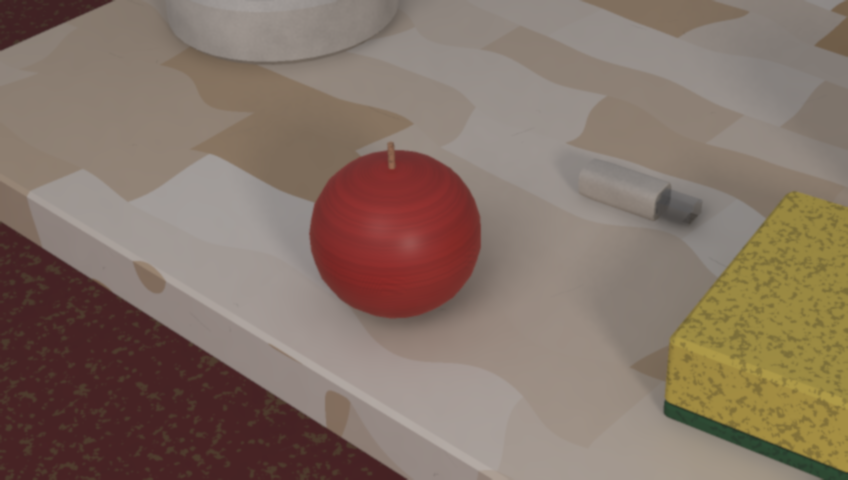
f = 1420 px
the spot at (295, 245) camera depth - 58.2 cm
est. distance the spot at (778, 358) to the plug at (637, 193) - 13.6 cm
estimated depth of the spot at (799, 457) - 46.7 cm
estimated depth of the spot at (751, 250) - 51.0 cm
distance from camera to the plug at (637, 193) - 58.2 cm
